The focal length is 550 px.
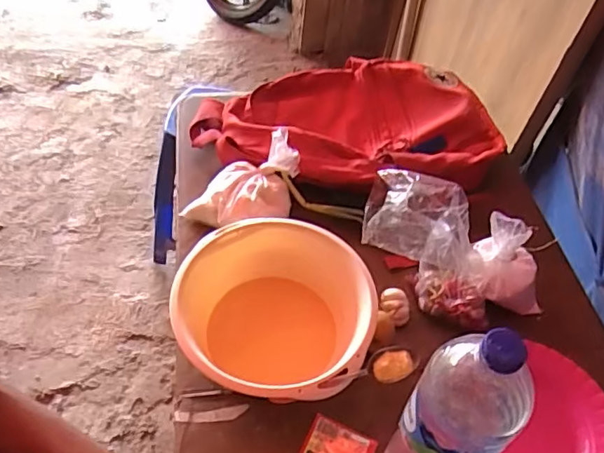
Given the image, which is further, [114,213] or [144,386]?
[114,213]

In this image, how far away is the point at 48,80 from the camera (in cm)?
223.9

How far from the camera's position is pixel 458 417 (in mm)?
442

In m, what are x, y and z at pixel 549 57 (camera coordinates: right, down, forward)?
(0.543, -0.372, 1.204)

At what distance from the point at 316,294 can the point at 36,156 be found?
160.2 cm

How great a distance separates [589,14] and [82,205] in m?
1.547

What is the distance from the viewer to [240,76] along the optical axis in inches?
96.79

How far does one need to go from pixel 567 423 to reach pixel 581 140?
72.1cm

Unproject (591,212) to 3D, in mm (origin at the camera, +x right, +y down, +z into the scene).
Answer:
(590, -28, 1121)

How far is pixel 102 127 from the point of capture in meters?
2.094

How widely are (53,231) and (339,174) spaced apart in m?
1.280

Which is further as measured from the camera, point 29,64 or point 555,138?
point 29,64

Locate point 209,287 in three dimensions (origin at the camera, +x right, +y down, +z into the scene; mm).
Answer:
(-122, 80, 725)

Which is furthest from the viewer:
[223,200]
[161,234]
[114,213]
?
[114,213]

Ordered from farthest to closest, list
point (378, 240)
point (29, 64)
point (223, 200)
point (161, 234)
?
point (29, 64) > point (161, 234) > point (223, 200) > point (378, 240)

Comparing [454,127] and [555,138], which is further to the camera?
[555,138]

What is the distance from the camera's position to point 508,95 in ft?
4.372

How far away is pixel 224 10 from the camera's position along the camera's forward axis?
2.680 meters

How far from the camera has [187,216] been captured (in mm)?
841

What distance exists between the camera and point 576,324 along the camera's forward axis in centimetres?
80.5

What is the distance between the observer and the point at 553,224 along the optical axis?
4.398ft

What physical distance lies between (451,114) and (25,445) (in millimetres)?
830

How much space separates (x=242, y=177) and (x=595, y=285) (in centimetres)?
75.7
